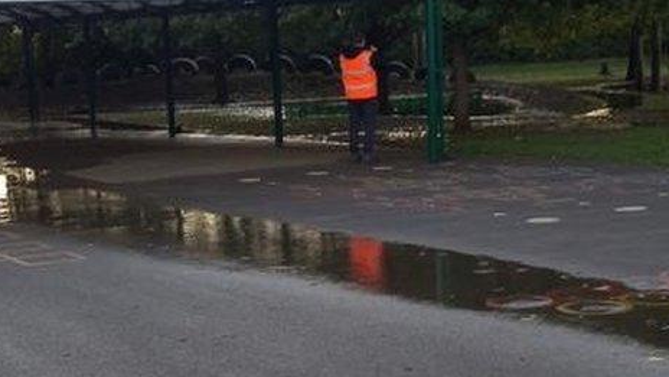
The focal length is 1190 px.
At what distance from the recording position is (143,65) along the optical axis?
4306 centimetres

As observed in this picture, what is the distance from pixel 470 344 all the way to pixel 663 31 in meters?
30.6

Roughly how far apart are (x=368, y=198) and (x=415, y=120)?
13.2 meters

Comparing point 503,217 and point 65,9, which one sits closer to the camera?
point 503,217

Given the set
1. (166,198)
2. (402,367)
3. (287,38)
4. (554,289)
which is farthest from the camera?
(287,38)

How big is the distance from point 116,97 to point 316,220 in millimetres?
27861

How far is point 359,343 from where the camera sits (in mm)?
7303

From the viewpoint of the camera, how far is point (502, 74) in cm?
4887

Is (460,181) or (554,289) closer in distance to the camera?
(554,289)

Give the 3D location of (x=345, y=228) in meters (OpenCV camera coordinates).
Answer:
(0.11, 0.40, 11.81)

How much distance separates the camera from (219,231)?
11952 mm

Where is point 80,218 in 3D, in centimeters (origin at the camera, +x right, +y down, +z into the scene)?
(-285, 34, 1330)

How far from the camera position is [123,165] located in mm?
19179

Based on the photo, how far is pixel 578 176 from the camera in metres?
15.0

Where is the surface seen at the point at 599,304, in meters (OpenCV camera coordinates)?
(1.78, 0.77, 8.09)

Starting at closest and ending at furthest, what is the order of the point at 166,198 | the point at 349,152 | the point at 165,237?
the point at 165,237, the point at 166,198, the point at 349,152

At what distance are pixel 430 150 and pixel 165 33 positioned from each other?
949 cm

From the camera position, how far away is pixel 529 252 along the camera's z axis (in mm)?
10098

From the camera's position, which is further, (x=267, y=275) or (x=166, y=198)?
(x=166, y=198)

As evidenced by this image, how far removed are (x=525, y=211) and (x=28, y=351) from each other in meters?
6.39

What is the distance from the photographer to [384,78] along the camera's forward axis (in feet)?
94.9

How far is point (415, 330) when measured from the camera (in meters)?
7.60

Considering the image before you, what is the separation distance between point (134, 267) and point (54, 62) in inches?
1337
